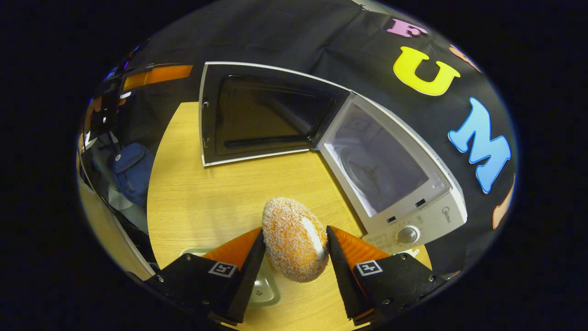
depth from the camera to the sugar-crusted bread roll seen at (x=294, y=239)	4 in
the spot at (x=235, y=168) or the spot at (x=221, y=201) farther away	the spot at (x=235, y=168)
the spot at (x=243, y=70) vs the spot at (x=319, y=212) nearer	the spot at (x=243, y=70)
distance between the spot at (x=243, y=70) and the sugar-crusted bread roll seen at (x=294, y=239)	10 in
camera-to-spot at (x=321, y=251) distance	4 in
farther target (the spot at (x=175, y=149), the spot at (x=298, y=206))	the spot at (x=175, y=149)
